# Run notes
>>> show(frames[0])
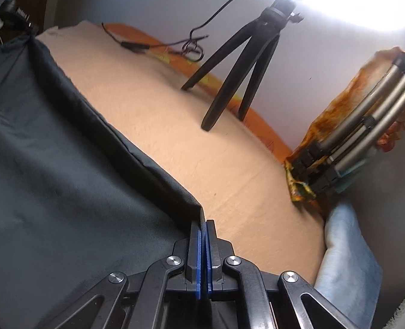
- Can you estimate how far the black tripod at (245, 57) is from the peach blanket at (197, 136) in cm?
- 11.6 cm
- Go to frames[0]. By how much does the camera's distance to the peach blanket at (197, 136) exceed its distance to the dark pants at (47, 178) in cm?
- 12.7 cm
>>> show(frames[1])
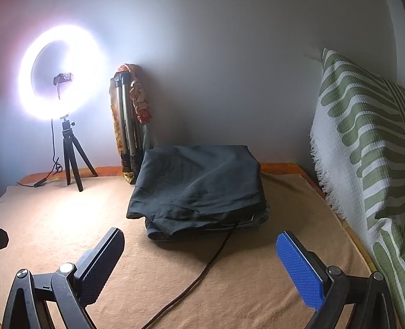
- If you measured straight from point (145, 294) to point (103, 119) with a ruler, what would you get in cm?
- 48.5 cm
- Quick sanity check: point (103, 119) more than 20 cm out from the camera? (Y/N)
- Y
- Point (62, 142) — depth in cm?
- 51.9 cm
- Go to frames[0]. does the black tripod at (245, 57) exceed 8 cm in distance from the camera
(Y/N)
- Y
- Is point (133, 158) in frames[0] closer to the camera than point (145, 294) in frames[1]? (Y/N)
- Y
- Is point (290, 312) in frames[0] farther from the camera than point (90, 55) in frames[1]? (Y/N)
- N
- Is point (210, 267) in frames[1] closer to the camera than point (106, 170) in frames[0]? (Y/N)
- N
